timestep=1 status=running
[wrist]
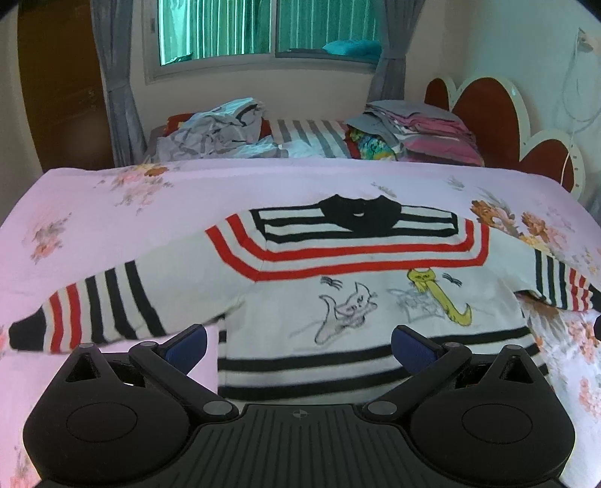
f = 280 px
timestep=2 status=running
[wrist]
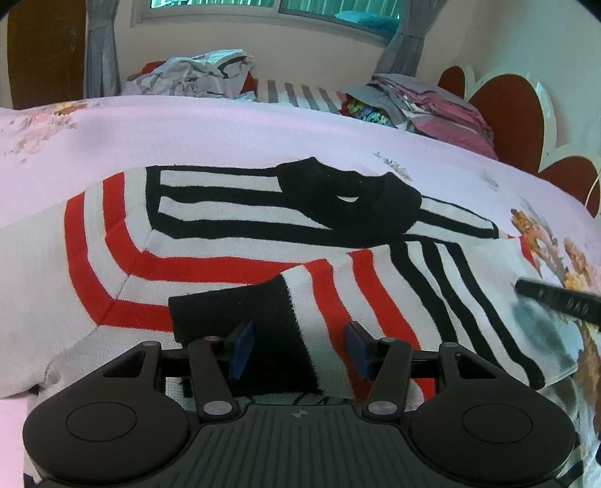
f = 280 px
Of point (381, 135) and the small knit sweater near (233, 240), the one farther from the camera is point (381, 135).
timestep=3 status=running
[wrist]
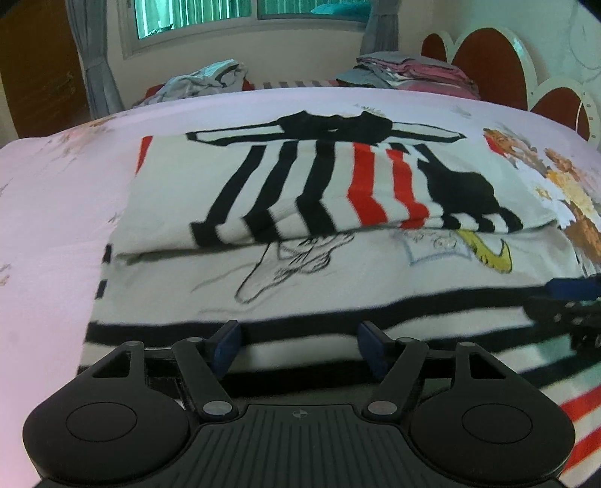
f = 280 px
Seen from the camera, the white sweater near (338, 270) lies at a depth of 6.9 inches.
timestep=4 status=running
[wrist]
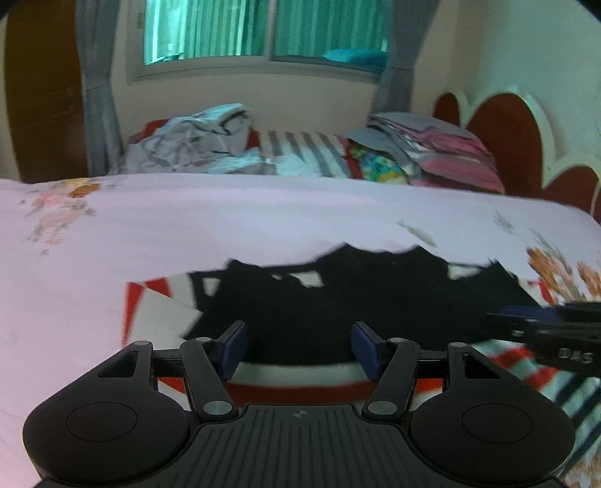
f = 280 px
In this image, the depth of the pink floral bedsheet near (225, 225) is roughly 12.3 inches.
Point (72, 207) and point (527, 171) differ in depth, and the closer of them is point (72, 207).
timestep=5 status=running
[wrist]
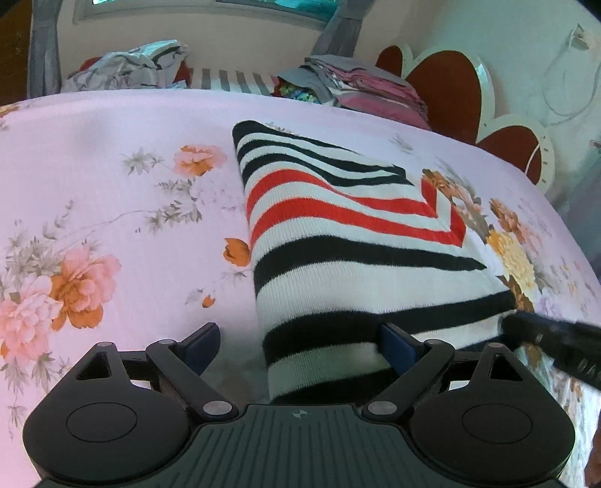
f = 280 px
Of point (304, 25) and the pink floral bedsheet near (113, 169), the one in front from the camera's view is the pink floral bedsheet near (113, 169).
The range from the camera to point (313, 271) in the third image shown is 6.9 inches.
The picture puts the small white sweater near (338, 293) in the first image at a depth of 13.9 inches.
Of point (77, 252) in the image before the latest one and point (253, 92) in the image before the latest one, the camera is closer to point (77, 252) in the image before the latest one.
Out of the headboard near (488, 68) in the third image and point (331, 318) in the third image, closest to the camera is point (331, 318) in the third image.
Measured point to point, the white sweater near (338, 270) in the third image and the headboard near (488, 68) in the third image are 60.5 inches apart.
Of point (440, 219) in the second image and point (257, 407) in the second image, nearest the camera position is point (257, 407) in the second image.
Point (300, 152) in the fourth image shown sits 51.7 inches from the camera.
